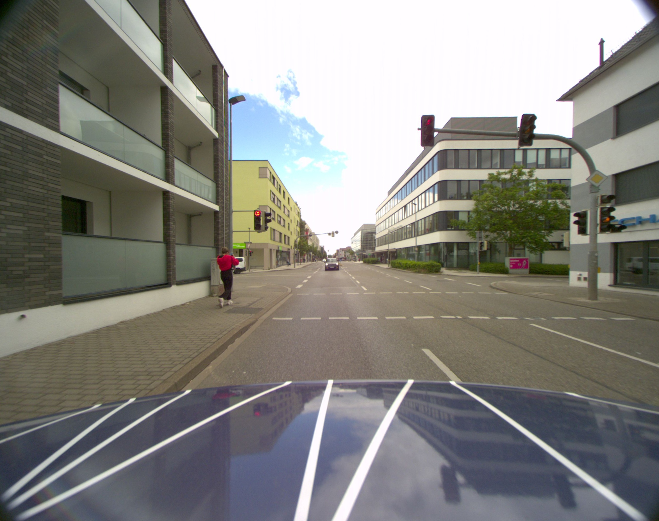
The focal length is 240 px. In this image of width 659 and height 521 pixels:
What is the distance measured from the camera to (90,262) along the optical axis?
4689mm

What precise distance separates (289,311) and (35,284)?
16.7 ft

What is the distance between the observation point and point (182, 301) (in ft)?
24.0

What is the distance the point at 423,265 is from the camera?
27.0 meters

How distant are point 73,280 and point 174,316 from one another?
2.36 m

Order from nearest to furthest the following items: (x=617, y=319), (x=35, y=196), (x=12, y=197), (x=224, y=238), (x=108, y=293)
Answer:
1. (x=12, y=197)
2. (x=35, y=196)
3. (x=108, y=293)
4. (x=617, y=319)
5. (x=224, y=238)

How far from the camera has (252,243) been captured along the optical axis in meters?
32.7

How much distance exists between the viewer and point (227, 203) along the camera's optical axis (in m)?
10.2

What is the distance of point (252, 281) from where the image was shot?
62.8ft

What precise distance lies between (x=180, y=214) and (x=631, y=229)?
1732 cm

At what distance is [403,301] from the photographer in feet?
30.6

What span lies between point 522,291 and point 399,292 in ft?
20.0

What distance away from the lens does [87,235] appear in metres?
6.26

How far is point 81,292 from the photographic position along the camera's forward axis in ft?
14.8

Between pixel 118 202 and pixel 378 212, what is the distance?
6413 cm

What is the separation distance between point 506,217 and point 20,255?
2837 centimetres

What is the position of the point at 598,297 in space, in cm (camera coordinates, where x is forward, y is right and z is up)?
(978, 1119, -156)

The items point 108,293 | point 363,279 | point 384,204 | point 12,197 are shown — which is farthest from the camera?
point 384,204

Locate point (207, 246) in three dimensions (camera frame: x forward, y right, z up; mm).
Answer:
(10205, -5241, 604)

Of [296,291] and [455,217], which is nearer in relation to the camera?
[296,291]

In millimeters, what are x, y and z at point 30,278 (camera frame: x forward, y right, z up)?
(3673, -4597, -274)

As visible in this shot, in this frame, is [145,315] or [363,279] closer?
[145,315]

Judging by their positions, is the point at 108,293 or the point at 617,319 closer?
the point at 108,293
